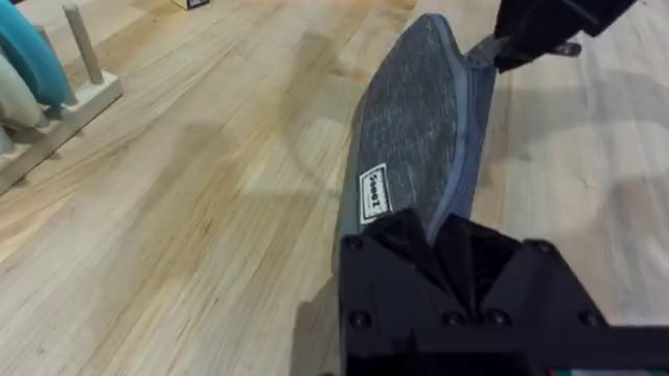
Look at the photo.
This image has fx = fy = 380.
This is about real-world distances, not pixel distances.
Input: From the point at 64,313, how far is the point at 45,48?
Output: approx. 14.1 cm
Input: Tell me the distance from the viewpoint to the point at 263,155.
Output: approx. 28.6 cm
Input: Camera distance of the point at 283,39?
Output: approx. 38.4 cm
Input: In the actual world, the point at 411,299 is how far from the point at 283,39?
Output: approx. 33.8 cm
